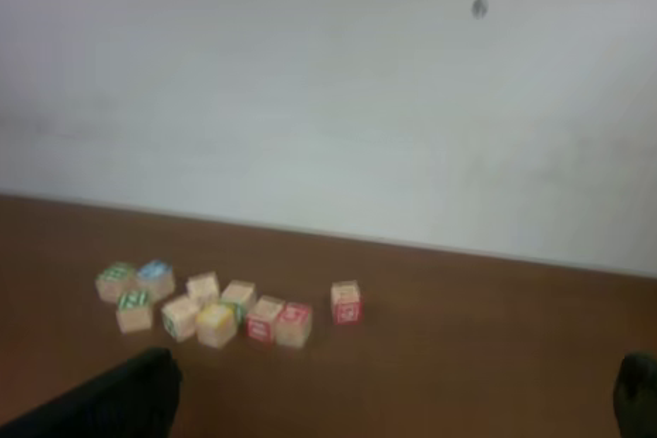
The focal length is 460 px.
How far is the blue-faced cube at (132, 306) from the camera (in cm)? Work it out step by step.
Physical size ≈ 4.3 cm
Endpoints: (130, 291), (137, 330)
Size in the image = √((137 - 130)² + (330 - 291)²) = 40 px
Distance from the camera = focal length · physical size / size in the image = 460 · 4.3 / 40 = 49.5 cm
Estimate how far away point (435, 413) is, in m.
0.42
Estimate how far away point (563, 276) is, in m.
0.63
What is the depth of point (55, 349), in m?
0.46
